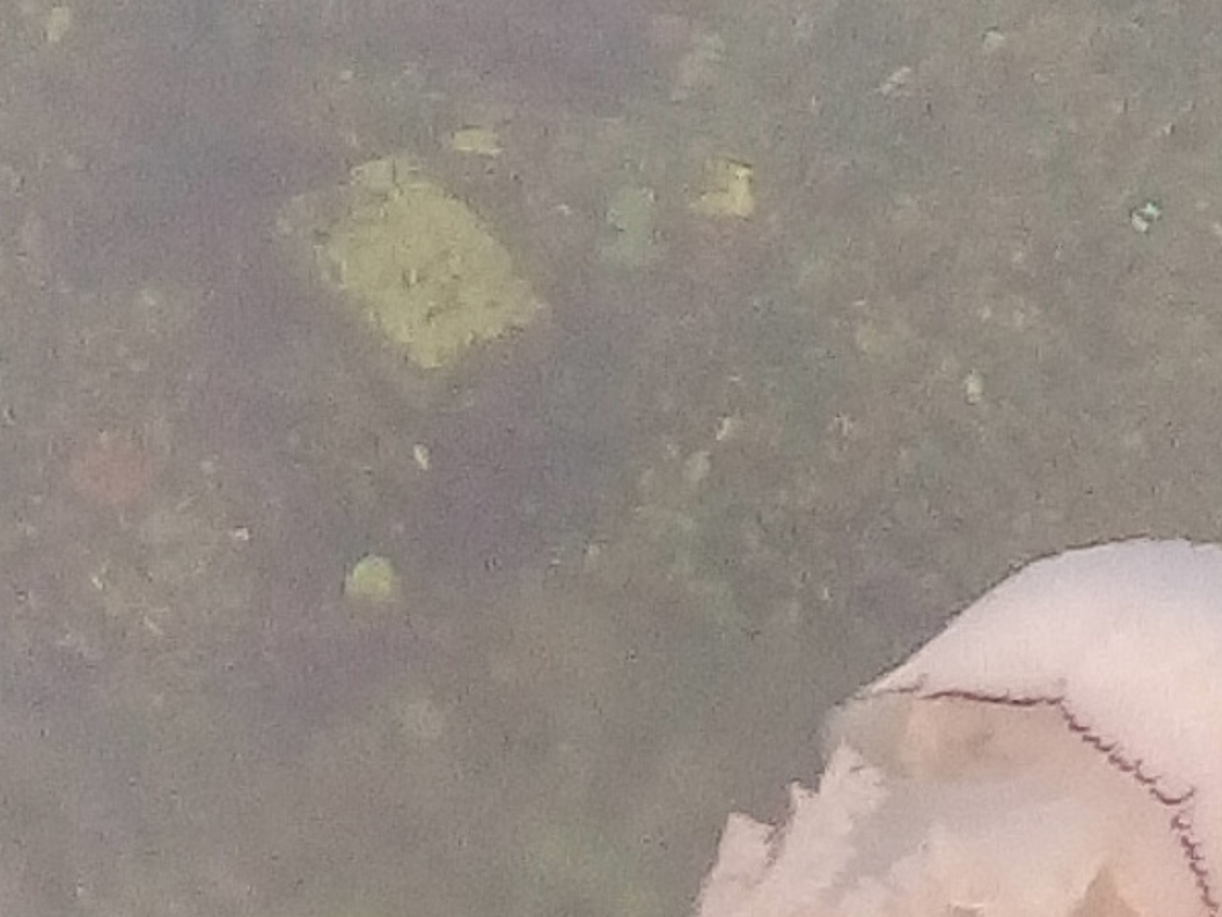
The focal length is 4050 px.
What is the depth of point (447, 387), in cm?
209.6
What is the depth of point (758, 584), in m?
2.071
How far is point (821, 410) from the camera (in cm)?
208.6
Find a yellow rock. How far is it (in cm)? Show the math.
Pixel: (410, 263)
Edges: (306, 195), (514, 330)
Size in pixels = sqrt((514 - 306)^2 + (330 - 195)^2) = 248 px
Actual size ≈ 13.0 cm
Distance from the camera = focal length * actual size / size in pixels = 4050 * 13.0 / 248 = 212.3 cm
